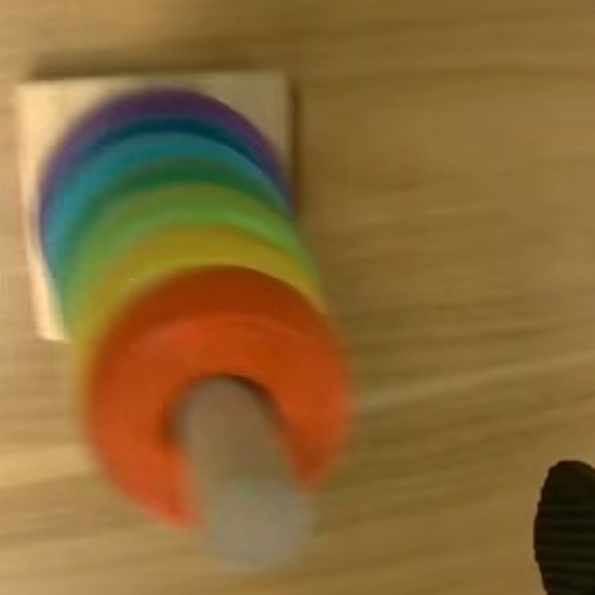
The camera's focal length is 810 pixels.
**Tell me how wide the round peg @ <248, 503> is.**
around 1.4 cm

